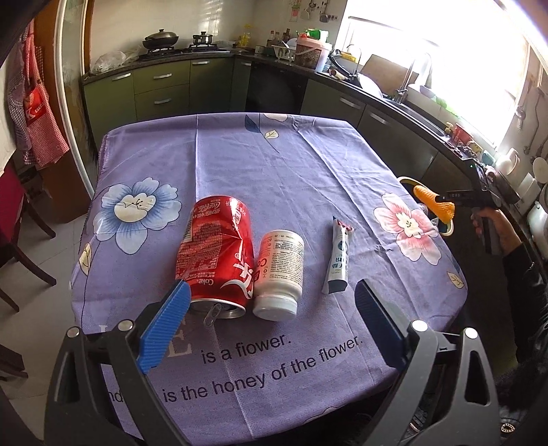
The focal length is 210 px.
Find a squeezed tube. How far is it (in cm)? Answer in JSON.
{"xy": [339, 257], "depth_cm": 21.9}
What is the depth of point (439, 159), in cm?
63.3
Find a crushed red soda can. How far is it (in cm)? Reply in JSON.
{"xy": [216, 254], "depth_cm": 17.0}
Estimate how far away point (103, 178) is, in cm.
27.5
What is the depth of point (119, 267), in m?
0.19
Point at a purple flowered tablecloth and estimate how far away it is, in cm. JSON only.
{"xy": [291, 165], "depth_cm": 37.2}
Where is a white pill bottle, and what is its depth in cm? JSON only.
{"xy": [279, 274], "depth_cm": 17.8}
